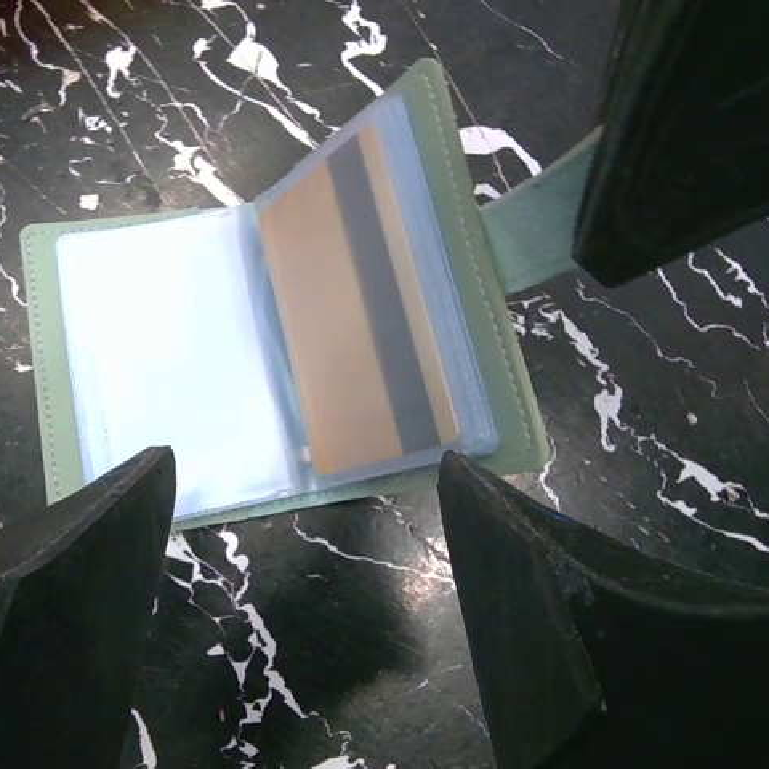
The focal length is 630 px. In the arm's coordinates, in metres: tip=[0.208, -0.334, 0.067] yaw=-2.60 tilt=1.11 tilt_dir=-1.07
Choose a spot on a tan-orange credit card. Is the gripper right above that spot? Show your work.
Tan-orange credit card: at (374, 391)
Spot straight below the gripper: (294, 483)
Offset right in the image ~ 0.019 m
Offset up in the image ~ 0.022 m
Image right, in the arm's axes = (cos(yaw), sin(yaw)) = (cos(-2.60), sin(-2.60)) = (-0.857, -0.516)
Image up, in the arm's axes = (-sin(yaw), cos(yaw)) = (0.516, -0.857)
Move = offset right * image right + offset up * image up = 0.019 * (-0.857, -0.516) + 0.022 * (0.516, -0.857) = (-0.005, -0.029) m
Goal = tip + move = (0.208, -0.334) + (-0.005, -0.029) = (0.203, -0.363) m
Length of the move = sqrt((-0.005)**2 + (-0.029)**2) = 0.029 m
Lined up (within 0.02 m)? 0.029 >= 0.02, so no
